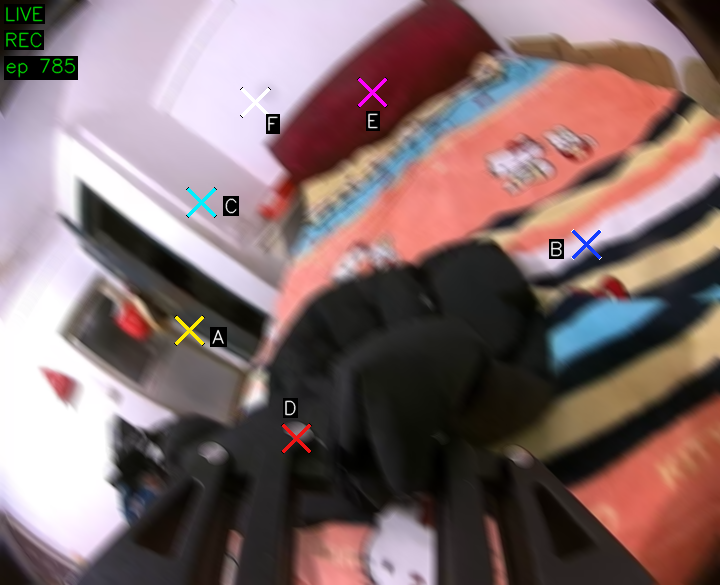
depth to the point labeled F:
1.41 meters
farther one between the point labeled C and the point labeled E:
the point labeled C
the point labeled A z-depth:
2.21 meters
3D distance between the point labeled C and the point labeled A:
1.34 meters
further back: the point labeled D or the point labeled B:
the point labeled B
